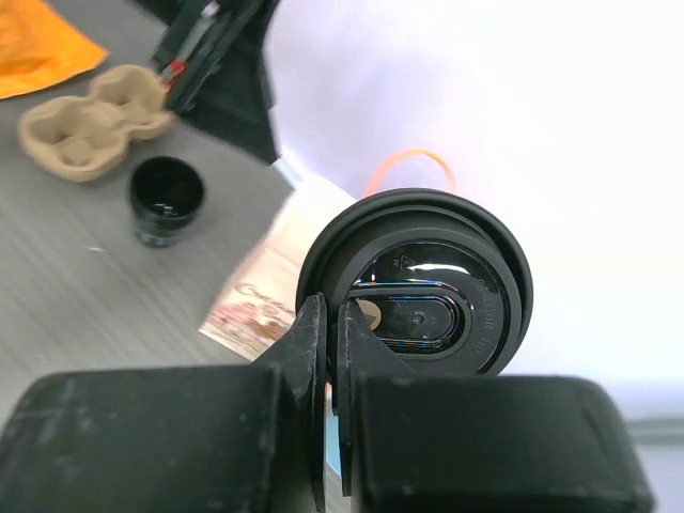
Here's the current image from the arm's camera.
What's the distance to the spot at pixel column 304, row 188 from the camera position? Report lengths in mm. Its depth is about 426 mm.
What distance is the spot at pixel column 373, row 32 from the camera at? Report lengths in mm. Approximately 558 mm.
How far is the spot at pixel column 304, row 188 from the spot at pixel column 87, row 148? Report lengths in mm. They're about 359 mm apart.
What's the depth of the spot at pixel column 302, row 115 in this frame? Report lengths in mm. I'd say 711 mm.
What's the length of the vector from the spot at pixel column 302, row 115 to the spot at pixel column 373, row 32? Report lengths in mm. That's roughly 198 mm.
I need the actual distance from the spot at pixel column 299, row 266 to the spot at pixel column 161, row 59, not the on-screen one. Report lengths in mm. Approximately 200 mm.
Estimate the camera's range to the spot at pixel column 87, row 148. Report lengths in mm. The depth is 576 mm.
